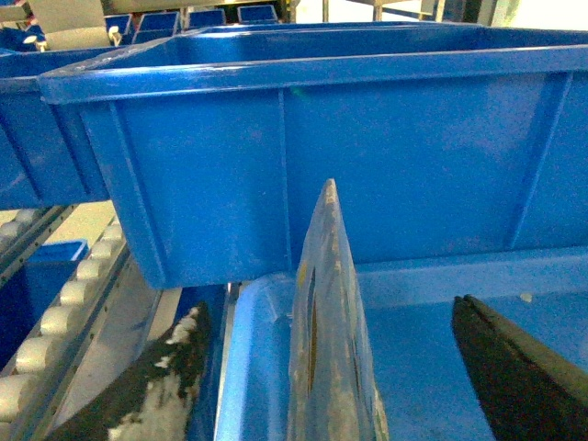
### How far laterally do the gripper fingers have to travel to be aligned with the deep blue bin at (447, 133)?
About 0.092 m right, I think.

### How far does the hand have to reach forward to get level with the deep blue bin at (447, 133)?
0.174 m forward.

